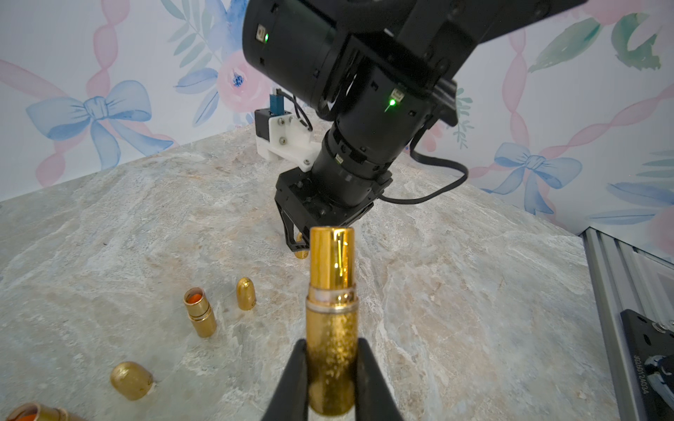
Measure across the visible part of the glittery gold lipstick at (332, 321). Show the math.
True size ≈ 1.6 cm
Endpoints: (306, 321), (357, 321)
Apparent size = 357 − 306 = 51 px
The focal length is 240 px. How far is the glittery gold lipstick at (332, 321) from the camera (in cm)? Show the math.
Distance from the camera = focal length × true size / apparent size = 240 × 1.6 / 51 = 7.5 cm
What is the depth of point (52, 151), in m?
0.338
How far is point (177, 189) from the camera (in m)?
0.372
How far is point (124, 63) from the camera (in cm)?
35.8
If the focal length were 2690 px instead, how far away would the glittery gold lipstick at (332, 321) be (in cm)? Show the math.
Distance from the camera = focal length × true size / apparent size = 2690 × 1.6 / 51 = 84.4 cm
